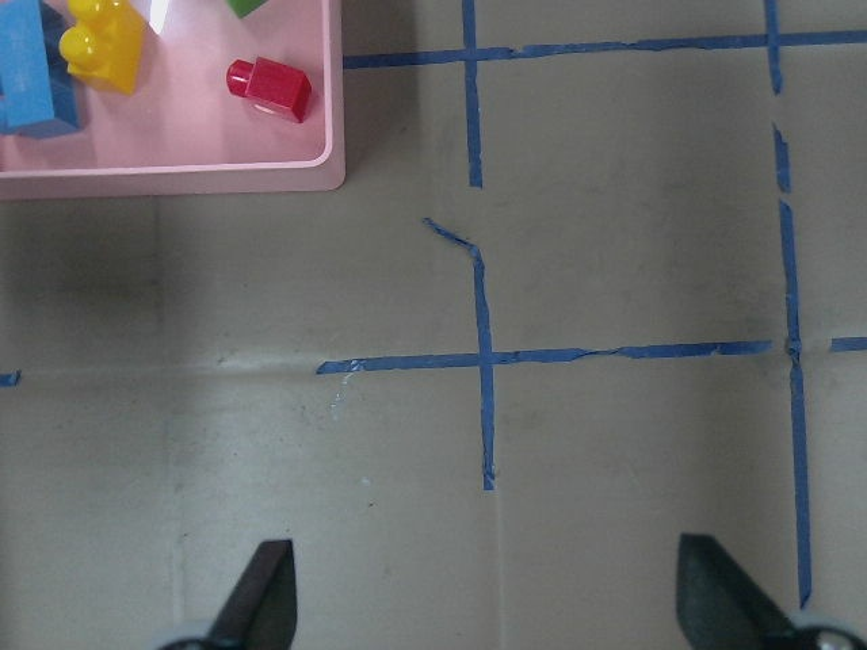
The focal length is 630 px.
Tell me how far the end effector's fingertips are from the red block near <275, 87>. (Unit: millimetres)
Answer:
Something like 401 mm.
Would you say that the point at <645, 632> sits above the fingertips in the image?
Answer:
No.
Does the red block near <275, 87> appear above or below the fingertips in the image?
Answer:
The red block near <275, 87> appears above the fingertips in the image.
